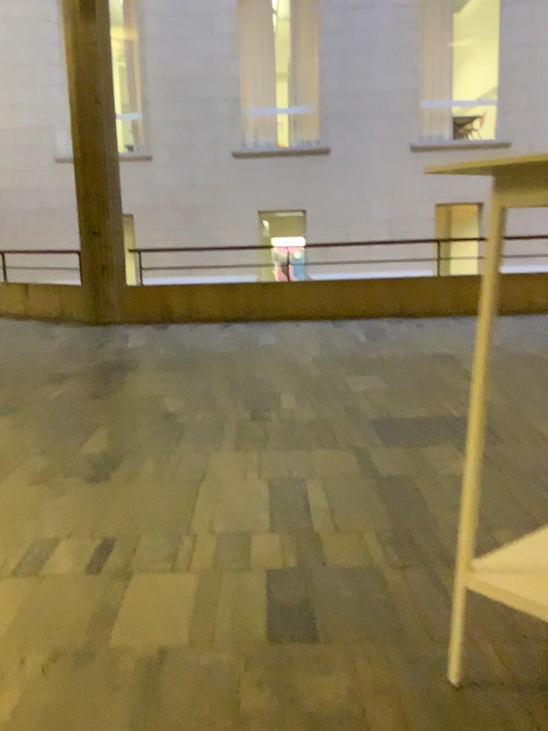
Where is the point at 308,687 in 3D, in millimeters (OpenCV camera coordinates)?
(80, 759, 1825)

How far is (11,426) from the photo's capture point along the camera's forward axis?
440cm

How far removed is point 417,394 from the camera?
4.98 m

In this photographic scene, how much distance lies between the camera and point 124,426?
4345mm

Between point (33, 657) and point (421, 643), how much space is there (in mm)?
1005

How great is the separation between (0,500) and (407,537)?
1.67 m

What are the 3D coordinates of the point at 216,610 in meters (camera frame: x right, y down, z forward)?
(-0.16, 0.70, 2.21)

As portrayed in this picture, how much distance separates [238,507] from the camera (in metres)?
3.03

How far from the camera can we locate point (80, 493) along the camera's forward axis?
324cm

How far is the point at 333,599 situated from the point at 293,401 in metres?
2.62

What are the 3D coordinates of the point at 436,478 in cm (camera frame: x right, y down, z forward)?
(69, 48, 333)

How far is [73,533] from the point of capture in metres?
2.81

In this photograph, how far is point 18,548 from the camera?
106 inches

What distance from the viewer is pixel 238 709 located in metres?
1.74

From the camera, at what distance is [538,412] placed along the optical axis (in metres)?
4.19

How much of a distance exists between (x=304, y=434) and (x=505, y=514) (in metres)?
1.37
